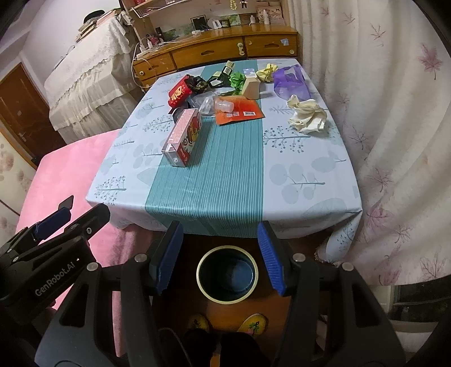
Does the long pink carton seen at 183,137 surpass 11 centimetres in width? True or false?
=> False
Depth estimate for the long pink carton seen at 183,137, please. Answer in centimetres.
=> 34
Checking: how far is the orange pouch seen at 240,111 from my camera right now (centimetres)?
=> 41
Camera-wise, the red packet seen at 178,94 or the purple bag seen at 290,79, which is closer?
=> purple bag
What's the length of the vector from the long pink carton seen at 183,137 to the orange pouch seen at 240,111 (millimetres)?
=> 162
